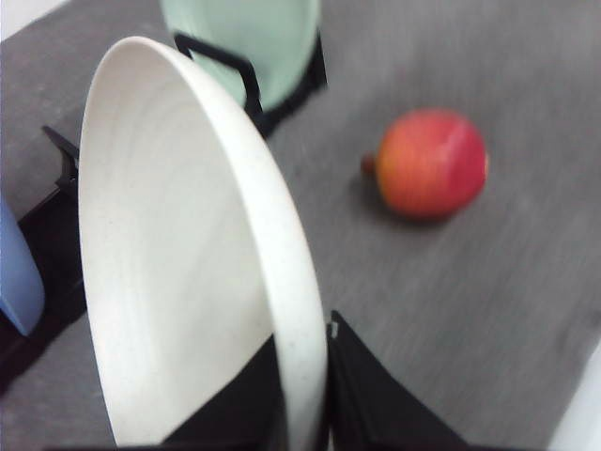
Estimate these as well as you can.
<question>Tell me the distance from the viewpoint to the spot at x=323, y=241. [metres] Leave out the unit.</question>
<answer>0.343</answer>
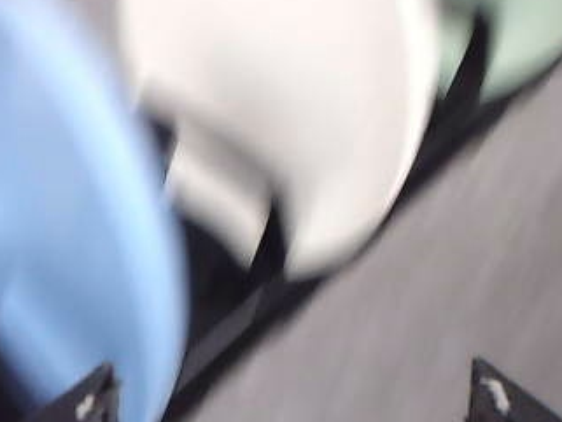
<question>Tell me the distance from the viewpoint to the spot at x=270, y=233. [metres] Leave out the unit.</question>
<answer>0.378</answer>
